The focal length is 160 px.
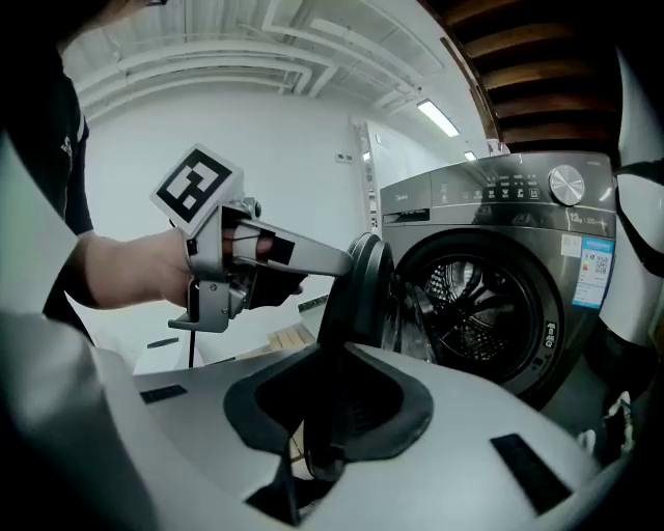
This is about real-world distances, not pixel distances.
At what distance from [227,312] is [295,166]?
59.62 inches

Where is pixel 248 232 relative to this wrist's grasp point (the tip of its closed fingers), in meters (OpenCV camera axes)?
(-0.065, -0.082, 0.014)

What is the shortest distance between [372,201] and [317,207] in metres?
0.676

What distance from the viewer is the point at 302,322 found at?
4.693 ft

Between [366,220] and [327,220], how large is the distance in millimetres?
500

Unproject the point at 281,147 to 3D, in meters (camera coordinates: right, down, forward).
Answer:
(-0.469, -1.074, 1.170)

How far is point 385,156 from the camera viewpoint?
1.635m

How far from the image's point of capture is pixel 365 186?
1642mm

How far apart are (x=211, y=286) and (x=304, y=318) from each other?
1.396 metres

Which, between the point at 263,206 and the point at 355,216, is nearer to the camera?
the point at 263,206

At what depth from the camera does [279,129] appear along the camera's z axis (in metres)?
1.120

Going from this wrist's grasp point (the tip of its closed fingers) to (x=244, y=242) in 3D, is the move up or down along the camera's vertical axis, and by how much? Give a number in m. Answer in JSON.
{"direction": "up", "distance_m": 0.074}

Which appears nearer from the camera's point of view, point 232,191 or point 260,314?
point 232,191

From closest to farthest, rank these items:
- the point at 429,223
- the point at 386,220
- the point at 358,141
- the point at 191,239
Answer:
the point at 191,239 → the point at 429,223 → the point at 386,220 → the point at 358,141

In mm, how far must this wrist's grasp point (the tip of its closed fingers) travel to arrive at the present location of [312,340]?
1194

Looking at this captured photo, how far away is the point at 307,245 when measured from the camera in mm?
139

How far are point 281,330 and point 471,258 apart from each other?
147.1 centimetres

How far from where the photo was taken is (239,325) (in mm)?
1192

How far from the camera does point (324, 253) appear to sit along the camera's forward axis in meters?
0.147

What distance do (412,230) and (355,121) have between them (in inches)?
76.25

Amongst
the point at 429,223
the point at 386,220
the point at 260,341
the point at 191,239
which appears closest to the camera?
the point at 191,239

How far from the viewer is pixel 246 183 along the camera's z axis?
3.599 ft

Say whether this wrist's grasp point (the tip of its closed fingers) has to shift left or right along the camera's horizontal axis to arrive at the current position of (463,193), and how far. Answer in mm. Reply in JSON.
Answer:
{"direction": "right", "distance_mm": 275}

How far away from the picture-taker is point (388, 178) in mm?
1699

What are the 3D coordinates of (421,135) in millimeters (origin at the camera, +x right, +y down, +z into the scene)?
(1570, -2362, 2090)

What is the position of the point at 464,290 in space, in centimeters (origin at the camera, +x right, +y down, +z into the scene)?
(65.7, 12.0, 65.3)
